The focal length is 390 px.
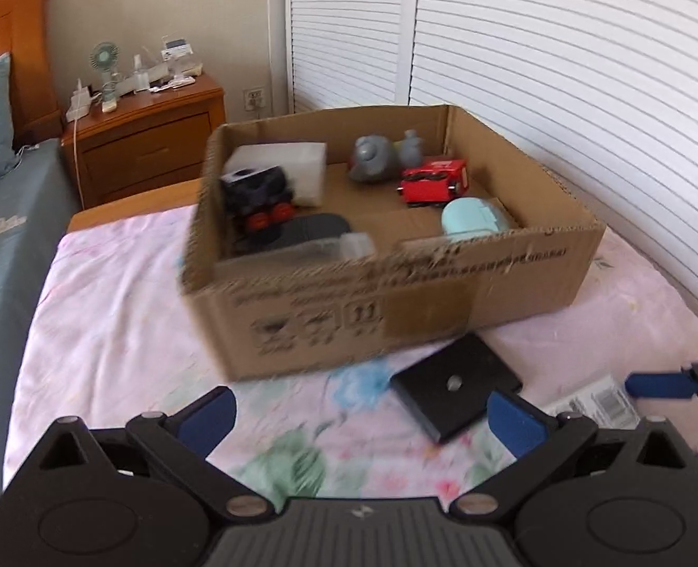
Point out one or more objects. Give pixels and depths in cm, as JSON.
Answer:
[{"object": "white block", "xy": [293, 169], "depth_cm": 30.2}, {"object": "red toy", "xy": [432, 179], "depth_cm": 30.5}]

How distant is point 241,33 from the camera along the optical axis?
3.863 ft

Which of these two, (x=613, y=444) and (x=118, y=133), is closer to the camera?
(x=613, y=444)

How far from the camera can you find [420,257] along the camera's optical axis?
0.614ft

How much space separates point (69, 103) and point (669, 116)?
1.521 metres

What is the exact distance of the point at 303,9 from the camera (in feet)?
3.466

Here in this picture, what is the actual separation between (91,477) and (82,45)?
143.4 centimetres

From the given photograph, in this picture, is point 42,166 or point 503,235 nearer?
point 503,235

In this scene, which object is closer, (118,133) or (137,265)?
(137,265)

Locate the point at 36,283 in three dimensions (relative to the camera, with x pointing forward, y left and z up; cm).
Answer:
(52.3, 54.8, 0.7)

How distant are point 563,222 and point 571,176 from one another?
1.045 ft

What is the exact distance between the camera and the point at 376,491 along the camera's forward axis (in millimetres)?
175

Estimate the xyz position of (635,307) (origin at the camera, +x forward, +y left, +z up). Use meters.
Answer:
(0.256, -0.233, -0.018)

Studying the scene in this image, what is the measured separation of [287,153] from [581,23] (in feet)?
1.414

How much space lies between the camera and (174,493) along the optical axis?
0.194 ft

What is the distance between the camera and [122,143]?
872 millimetres

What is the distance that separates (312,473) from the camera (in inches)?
7.13

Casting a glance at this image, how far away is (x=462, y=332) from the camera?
0.239 metres
